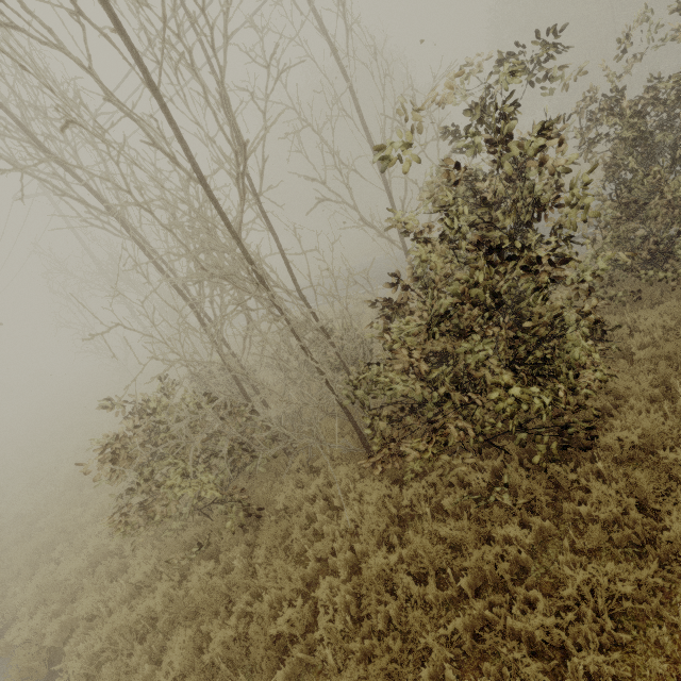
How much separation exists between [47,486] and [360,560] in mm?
14957

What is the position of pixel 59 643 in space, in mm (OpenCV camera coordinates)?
(-5718, 6151, 6918)

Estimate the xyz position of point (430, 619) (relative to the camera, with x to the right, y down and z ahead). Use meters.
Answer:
(1.18, 3.67, 4.47)

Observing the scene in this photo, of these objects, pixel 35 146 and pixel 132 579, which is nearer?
pixel 35 146

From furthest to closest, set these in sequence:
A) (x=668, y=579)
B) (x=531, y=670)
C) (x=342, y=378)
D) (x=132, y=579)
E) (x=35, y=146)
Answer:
(x=342, y=378), (x=132, y=579), (x=35, y=146), (x=668, y=579), (x=531, y=670)

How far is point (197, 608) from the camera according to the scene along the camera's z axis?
6.31 m

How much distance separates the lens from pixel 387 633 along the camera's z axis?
467 cm

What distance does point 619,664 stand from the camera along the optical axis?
3.39 meters

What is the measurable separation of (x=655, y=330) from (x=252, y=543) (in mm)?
9319

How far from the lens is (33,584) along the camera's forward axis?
8.14 m

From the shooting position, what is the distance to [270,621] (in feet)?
17.4

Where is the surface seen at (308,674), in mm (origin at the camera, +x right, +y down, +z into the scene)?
(-434, 4458, 4551)

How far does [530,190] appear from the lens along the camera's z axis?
3.51 metres

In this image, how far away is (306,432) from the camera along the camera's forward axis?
29.5 feet

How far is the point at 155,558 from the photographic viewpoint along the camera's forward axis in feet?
24.8

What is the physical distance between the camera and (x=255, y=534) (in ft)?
23.8

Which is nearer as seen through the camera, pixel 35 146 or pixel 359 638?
pixel 359 638

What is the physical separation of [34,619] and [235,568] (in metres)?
5.13

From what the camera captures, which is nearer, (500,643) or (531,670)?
(531,670)

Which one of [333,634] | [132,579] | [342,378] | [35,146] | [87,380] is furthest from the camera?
[87,380]
